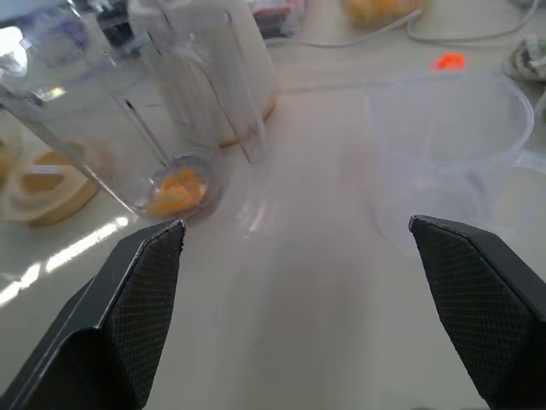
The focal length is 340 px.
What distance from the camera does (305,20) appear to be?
0.534m

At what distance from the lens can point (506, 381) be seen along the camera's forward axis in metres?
0.062

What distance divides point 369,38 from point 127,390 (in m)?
0.506

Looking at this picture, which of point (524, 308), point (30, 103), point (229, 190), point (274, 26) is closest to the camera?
point (524, 308)

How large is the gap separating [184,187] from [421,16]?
1.327ft

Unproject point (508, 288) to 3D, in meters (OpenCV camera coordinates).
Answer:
(0.044, 0.015, 0.062)

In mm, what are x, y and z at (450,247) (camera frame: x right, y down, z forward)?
(44, 10, 81)

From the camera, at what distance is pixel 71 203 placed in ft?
1.284

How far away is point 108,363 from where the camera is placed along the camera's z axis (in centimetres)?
5.9

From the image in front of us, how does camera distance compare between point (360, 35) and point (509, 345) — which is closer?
point (509, 345)

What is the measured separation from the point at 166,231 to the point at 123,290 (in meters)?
0.028

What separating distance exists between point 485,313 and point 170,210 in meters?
0.282

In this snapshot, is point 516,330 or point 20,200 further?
point 20,200

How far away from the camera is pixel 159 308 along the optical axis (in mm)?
77

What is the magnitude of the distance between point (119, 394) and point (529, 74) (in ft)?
1.384

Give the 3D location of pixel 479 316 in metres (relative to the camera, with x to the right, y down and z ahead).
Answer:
(0.044, 0.023, 0.070)

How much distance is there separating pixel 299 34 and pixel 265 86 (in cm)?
18.2

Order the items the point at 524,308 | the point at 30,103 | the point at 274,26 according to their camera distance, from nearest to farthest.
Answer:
the point at 524,308 → the point at 30,103 → the point at 274,26

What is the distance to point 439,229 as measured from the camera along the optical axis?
8.7 cm

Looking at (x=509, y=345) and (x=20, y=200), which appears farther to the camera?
(x=20, y=200)

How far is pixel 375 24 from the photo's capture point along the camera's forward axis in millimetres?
459

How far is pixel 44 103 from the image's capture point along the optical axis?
0.206m

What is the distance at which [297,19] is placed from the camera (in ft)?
1.679
